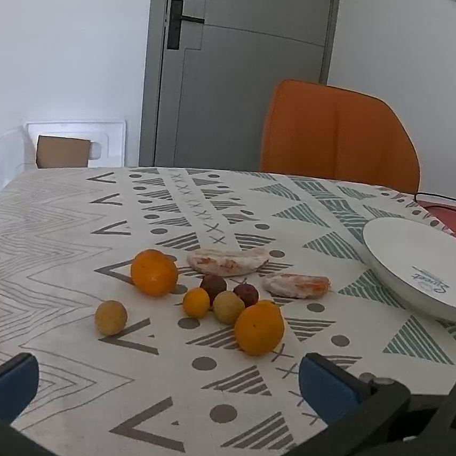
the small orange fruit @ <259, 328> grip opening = 1.5 inches
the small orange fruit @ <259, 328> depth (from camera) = 11.3 inches
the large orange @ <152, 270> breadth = 1.6 inches
